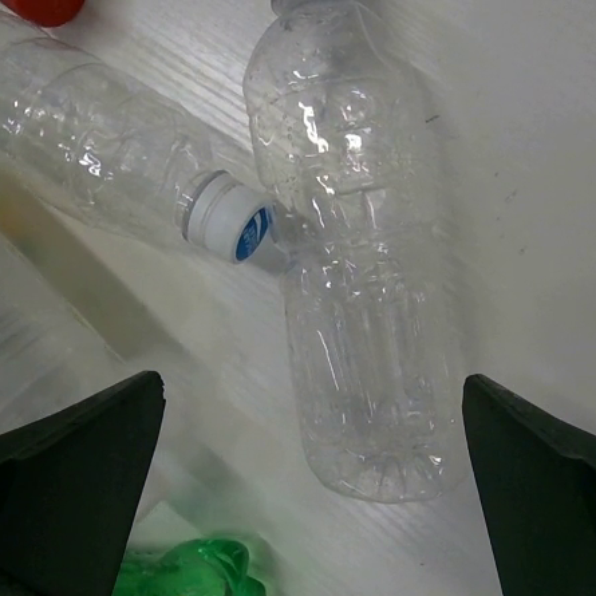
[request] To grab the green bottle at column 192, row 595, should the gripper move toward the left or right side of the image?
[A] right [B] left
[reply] [B] left
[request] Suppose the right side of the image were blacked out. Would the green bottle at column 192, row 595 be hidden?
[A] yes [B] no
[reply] [B] no
